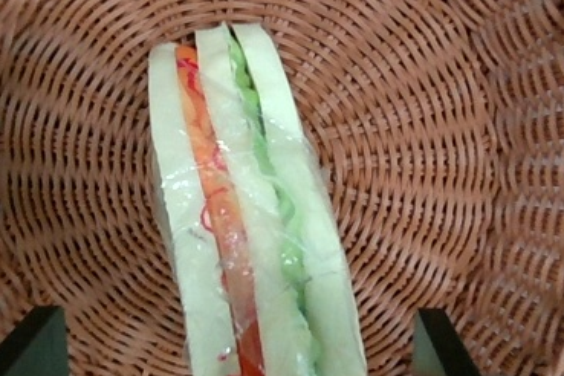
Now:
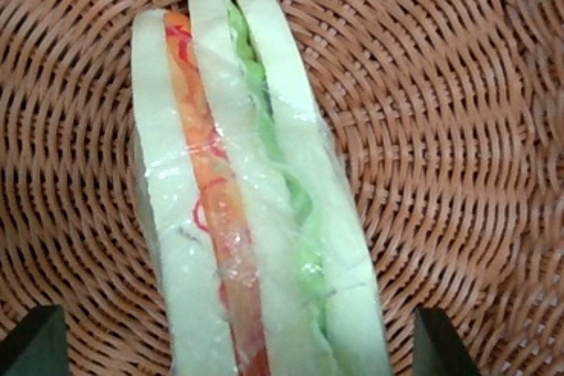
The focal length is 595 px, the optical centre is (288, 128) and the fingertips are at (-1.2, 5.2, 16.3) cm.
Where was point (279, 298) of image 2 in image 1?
[267, 283]
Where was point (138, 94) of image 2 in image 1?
[154, 117]
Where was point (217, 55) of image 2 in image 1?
[219, 85]
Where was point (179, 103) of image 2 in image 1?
[188, 126]
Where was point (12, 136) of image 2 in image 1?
[48, 150]
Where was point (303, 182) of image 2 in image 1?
[288, 191]
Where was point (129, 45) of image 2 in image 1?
[146, 73]
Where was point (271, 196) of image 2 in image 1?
[262, 203]
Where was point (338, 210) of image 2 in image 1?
[316, 213]
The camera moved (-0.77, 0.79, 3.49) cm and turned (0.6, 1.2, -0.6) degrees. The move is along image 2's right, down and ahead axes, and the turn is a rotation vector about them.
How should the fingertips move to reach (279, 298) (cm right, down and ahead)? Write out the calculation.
In image 1: (267, 283)
Lens distortion: small
Corrected for the turn = (267, 283) rotated by (-0.6, -1.2, 0.6) degrees = (253, 290)
Shift in x = 253 − 279 = -26 px
Pixels from centre = 253 − 288 = -35 px
Depth = (focal length × move right − pixels from centre × move ahead) ÷ shift = (595 × (-0.77) − (-35) × 3.49) ÷ (-26) = (-458.15 − (-122.15)) ÷ (-26) = -336 ÷ (-26) = 12.9 cm
Right of the camera = (x − centre x) × depth ÷ focal length = (279 − 288) × 12.9 ÷ 595 = -0.2 cm
Down from the camera = (y − centre y) × depth ÷ focal length = (298 − 128) × 12.9 ÷ 595 = 3.7 cm
From the fingertips = (right, down, depth) − fingertips = (-0.2, 3.7, 12.9) − (-1.2, 5.2, 16.3) = (1.0, -1.5, -3.4) cm
Between the fingers? no
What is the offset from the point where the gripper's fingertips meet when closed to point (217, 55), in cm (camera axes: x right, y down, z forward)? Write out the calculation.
In image 1: (219, 85)
Lens distortion: small
Corrected for the turn = (219, 85) rotated by (-0.6, -1.2, 0.6) degrees = (207, 90)
Shift in y = 90 − 55 = 35 px
Pixels from centre = 90 − 128 = -38 px
Depth = (focal length × move down − pixels from centre × move ahead) ÷ shift = (595 × 0.79 − (-38) × 3.49) ÷ 35 = (470.05 − (-132.62)) ÷ 35 = 602.67 ÷ 35 = 17.2 cm
Right of the camera = (x − centre x) × depth ÷ focal length = (217 − 288) × 17.2 ÷ 595 = -2.1 cm
Down from the camera = (y − centre y) × depth ÷ focal length = (55 − 128) × 17.2 ÷ 595 = -2.1 cm
From the fingertips = (right, down, depth) − fingertips = (-2.1, -2.1, 17.2) − (-1.2, 5.2, 16.3) = (-0.9, -7.3, 0.9) cm
Between the fingers? no
